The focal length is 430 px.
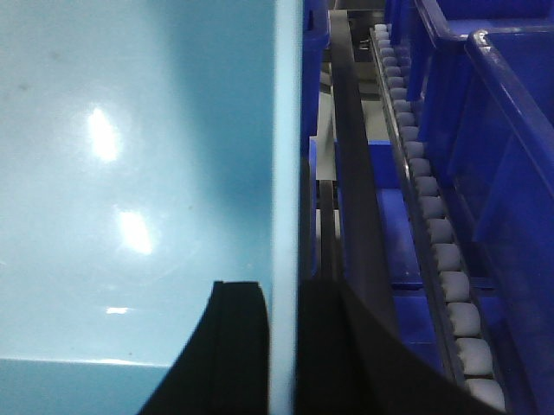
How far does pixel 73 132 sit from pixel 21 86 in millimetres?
29

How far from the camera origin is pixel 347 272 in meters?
0.40

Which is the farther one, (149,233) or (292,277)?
(149,233)

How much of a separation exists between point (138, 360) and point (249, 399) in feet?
0.55

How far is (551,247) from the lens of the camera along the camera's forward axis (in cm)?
31.7

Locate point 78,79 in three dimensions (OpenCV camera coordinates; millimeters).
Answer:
(-89, -51, 194)

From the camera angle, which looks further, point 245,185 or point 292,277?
point 245,185

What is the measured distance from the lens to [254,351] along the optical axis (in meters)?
0.08

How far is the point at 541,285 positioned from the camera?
1.095ft

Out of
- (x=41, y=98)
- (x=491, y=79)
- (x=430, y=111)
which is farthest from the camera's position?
(x=430, y=111)

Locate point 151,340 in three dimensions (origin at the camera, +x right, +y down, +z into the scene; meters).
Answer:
(-0.062, 0.073, 0.215)

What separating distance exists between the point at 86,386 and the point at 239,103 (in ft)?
0.51

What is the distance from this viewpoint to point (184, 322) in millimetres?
214

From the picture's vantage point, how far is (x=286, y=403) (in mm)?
77

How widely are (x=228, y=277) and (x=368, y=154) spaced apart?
0.36m

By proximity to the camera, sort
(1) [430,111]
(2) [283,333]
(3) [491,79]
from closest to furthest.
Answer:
(2) [283,333] → (3) [491,79] → (1) [430,111]

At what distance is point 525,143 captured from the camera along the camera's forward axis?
306 millimetres

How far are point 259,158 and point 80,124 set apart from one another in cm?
8.4

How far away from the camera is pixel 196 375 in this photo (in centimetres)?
7.6

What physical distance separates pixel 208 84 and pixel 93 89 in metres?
0.05

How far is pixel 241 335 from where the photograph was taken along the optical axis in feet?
0.29

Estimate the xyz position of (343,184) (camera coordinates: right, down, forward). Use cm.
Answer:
(7.6, -1.0, 48.9)

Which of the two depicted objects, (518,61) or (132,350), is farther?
(518,61)
